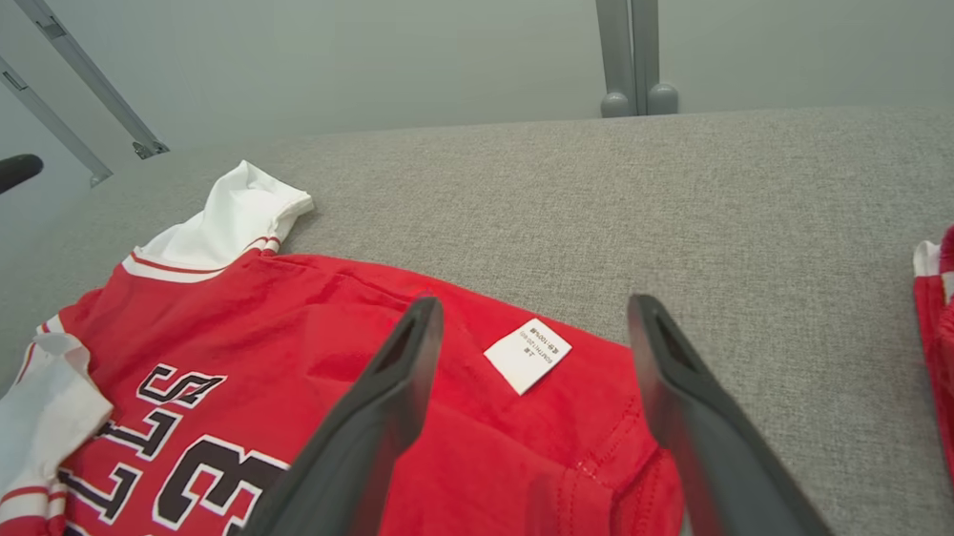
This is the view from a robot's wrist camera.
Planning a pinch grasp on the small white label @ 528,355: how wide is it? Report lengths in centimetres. 2.9
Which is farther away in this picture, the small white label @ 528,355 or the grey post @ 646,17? grey post
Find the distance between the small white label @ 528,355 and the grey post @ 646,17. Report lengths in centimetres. 47.1
